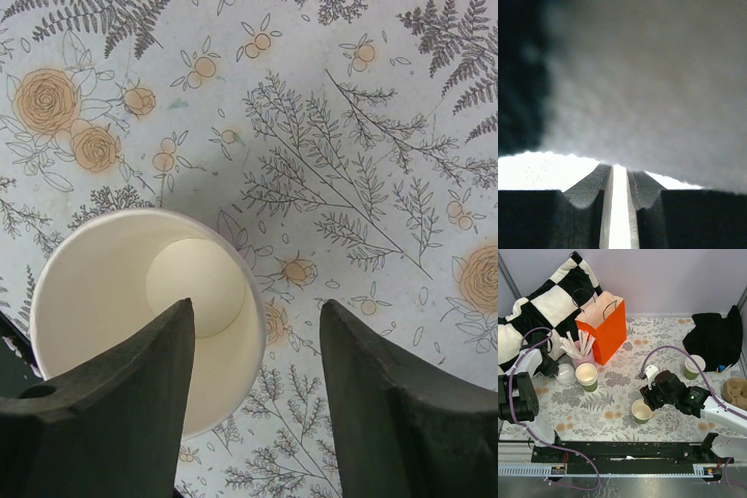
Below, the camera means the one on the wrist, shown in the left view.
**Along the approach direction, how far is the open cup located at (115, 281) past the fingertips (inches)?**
1.8 in.

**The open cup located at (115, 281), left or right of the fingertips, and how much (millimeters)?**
68 mm to the left.

